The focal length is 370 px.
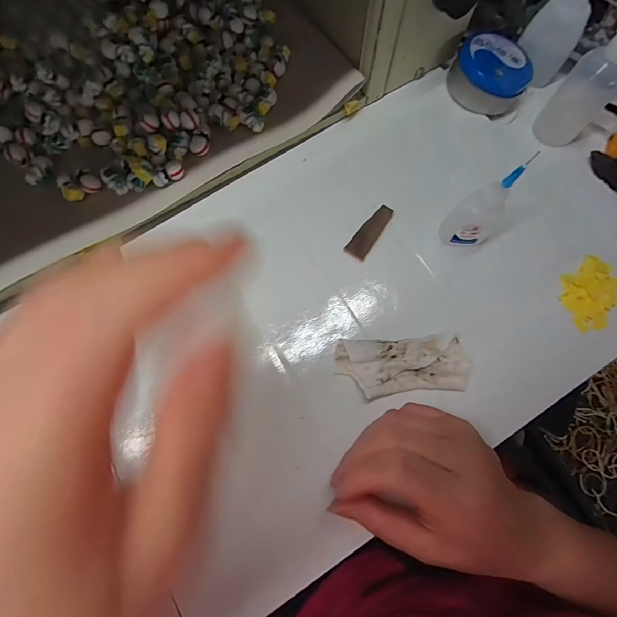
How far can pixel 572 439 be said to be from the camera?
499mm

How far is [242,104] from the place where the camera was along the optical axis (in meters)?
0.298

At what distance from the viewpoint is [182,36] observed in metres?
0.306

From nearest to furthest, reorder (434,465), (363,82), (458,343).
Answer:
1. (434,465)
2. (458,343)
3. (363,82)

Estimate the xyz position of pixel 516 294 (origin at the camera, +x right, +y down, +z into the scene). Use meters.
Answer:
(0.158, -0.011, 0.279)

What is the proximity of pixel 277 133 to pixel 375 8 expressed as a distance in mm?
109

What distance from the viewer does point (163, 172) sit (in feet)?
0.919

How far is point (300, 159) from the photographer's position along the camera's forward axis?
317mm

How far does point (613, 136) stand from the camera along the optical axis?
1.035ft

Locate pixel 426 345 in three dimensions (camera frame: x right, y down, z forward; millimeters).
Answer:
(83, 26, 261)

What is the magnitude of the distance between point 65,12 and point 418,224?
13.06 inches

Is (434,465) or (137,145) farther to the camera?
(137,145)

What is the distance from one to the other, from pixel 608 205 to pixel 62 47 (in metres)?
0.454

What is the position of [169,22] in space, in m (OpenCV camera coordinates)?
(-0.116, -0.237, 0.303)

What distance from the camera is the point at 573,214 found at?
0.304 metres

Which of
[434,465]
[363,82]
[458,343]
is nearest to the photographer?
[434,465]

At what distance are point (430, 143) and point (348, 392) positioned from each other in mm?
225

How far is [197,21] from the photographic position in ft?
1.019

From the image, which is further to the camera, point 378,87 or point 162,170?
point 378,87

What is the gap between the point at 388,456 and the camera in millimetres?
196

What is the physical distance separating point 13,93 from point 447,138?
35.1cm

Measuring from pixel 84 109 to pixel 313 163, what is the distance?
18.6 cm

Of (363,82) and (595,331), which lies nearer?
(595,331)
